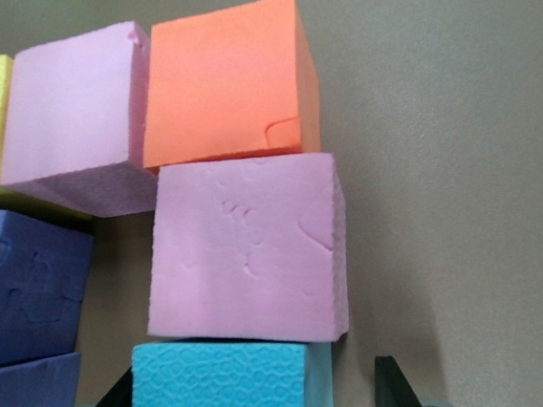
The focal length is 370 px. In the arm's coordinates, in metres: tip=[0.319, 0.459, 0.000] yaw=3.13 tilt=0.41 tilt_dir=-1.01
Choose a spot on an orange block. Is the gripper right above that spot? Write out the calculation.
Orange block: pixel (234, 87)
Going straight down, the gripper lands at: (266, 364)
Gap right in the image ≈ 0.005 m (as if seen from straight overhead; perspective puts the point's pixel left of the landing spot)
Gap up in the image ≈ 0.100 m
Image right, in the arm's axes = (cos(yaw), sin(yaw)) = (cos(3.13), sin(3.13)) = (-1.000, 0.012)
Image up, in the arm's axes = (-sin(yaw), cos(yaw)) = (-0.012, -1.000)
Move = gap right × image right + gap up × image up = 0.005 × (-1.000, 0.012) + 0.100 × (-0.012, -1.000) = (-0.006, -0.100) m
New position = tip + move = (0.319, 0.459) + (-0.006, -0.100) = (0.313, 0.359) m
Distance to move = √((-0.006)² + (-0.100)²) = 0.100 m
Lined up (within 0.02 m)? 0.100 ≥ 0.02, so no
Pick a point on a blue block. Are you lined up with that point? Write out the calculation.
Blue block: pixel (34, 259)
Going straight down, the gripper lands at: (266, 364)
Gap right in the image ≈ -0.096 m
Gap up in the image ≈ 0.046 m
Image right, in the arm's axes = (cos(yaw), sin(yaw)) = (cos(3.13), sin(3.13)) = (-1.000, 0.012)
Image up, in the arm's axes = (-sin(yaw), cos(yaw)) = (-0.012, -1.000)
Move = gap right × image right + gap up × image up = -0.096 × (-1.000, 0.012) + 0.046 × (-0.012, -1.000) = (0.095, -0.047) m
New position = tip + move = (0.319, 0.459) + (0.095, -0.047) = (0.414, 0.412) m
Distance to move = √(0.095² + (-0.047)²) = 0.106 m
Lined up (within 0.02 m)? 0.106 ≥ 0.02, so no
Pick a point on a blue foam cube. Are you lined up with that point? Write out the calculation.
Blue foam cube: pixel (28, 395)
Going straight down, the gripper lands at: (266, 364)
Gap right in the image ≈ -0.098 m
Gap up in the image ≈ -0.011 m
Image right, in the arm's axes = (cos(yaw), sin(yaw)) = (cos(3.13), sin(3.13)) = (-1.000, 0.012)
Image up, in the arm's axes = (-sin(yaw), cos(yaw)) = (-0.012, -1.000)
Move = gap right × image right + gap up × image up = -0.098 × (-1.000, 0.012) + (-0.011) × (-0.012, -1.000) = (0.098, 0.010) m
New position = tip + move = (0.319, 0.459) + (0.098, 0.010) = (0.417, 0.469) m
Distance to move = √(0.098² + 0.010²) = 0.099 m
Lined up (within 0.02 m)? 0.099 ≥ 0.02, so no
